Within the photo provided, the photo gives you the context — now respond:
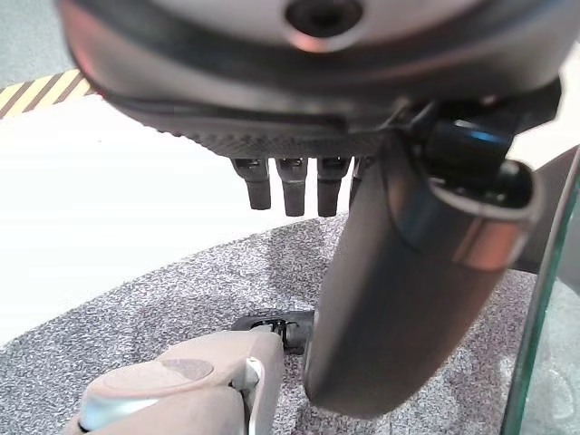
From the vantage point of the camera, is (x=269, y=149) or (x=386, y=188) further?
(x=269, y=149)

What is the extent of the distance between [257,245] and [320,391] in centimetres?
41.1

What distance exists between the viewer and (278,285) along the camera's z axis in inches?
18.43

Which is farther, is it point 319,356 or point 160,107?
point 319,356

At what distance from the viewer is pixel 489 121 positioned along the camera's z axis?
4.9 cm

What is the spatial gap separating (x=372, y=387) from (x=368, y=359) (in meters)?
0.011

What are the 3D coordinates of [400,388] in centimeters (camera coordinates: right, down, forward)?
(2.4, 4.0, 6.9)

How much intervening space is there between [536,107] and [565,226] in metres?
0.197

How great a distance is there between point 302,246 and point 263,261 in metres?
0.074

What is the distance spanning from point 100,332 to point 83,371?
56 mm

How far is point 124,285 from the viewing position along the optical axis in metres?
0.441

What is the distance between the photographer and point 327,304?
74 millimetres

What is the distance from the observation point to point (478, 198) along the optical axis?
1.94 inches

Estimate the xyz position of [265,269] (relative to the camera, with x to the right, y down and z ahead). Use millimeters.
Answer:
(-67, 69, 472)

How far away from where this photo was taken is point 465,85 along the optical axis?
49 mm

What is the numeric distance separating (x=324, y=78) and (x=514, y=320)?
626mm

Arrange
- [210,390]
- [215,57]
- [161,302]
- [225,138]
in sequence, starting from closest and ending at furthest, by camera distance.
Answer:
1. [215,57]
2. [225,138]
3. [210,390]
4. [161,302]

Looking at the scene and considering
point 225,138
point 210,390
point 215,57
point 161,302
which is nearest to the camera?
point 215,57

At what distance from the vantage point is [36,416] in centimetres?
38.1

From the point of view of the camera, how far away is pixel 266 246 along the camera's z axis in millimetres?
482

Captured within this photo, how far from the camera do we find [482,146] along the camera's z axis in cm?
4.8

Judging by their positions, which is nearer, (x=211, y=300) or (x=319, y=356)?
(x=319, y=356)

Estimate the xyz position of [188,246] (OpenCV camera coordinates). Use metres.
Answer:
(-0.198, 0.028, 0.473)
